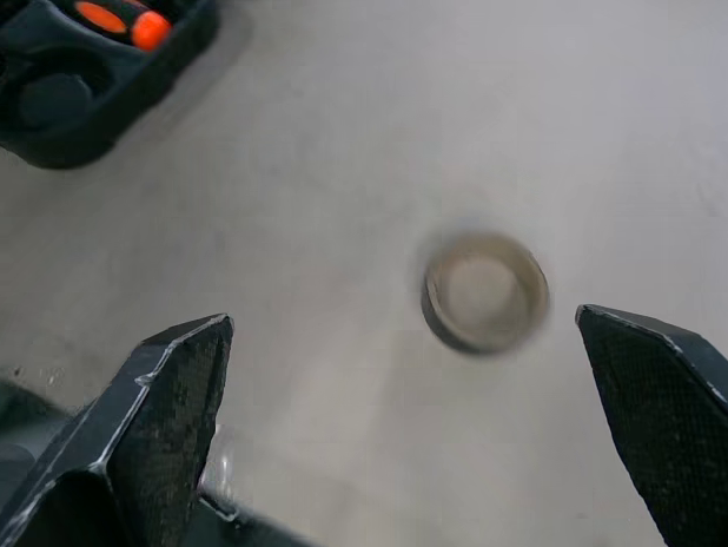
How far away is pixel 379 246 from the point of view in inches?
8.37

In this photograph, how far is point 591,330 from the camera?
0.098m

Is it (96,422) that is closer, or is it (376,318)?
(96,422)

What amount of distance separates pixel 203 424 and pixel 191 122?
191 mm

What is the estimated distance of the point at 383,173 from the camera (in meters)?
0.226

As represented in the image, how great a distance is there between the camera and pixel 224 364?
9.8cm

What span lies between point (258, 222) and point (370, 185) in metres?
0.056

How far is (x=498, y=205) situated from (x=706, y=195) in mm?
99

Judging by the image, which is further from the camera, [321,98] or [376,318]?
[321,98]

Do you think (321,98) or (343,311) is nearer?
(343,311)

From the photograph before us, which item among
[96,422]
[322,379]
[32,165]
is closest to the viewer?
[96,422]

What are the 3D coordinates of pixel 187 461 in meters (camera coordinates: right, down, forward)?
(-0.029, 0.031, 0.077)

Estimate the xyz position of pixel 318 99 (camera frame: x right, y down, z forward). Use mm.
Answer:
(-24, -90, 242)

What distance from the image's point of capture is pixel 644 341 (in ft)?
0.257

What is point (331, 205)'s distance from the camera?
0.220 meters

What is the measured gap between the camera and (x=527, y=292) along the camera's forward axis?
0.201 metres

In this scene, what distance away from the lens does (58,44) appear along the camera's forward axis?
0.231 metres

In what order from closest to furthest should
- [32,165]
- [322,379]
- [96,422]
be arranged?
[96,422] < [322,379] < [32,165]

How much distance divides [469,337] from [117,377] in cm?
15.0

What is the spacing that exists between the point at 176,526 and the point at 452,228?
169 mm

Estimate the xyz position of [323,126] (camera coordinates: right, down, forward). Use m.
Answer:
(-0.021, -0.074, 0.236)

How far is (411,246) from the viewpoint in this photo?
0.211m

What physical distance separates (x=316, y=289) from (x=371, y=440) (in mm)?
67
